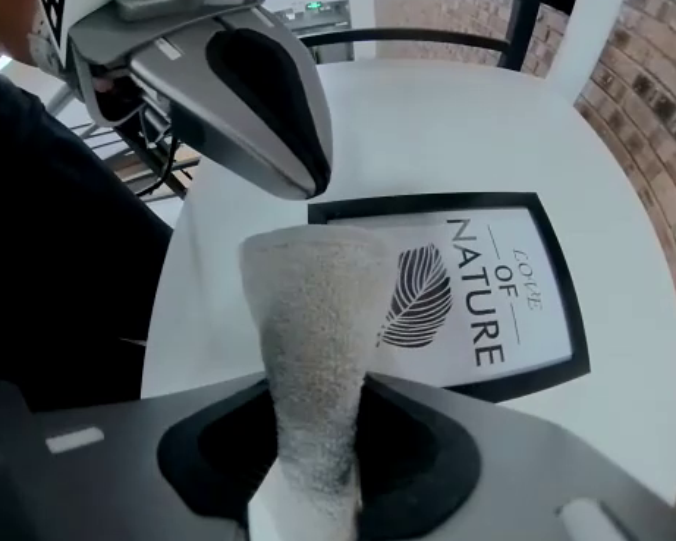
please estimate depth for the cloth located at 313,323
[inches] 3.0
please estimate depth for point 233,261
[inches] 6.2
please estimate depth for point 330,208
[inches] 6.9
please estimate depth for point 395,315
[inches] 5.7
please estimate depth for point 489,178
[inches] 7.0
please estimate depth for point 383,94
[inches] 9.3
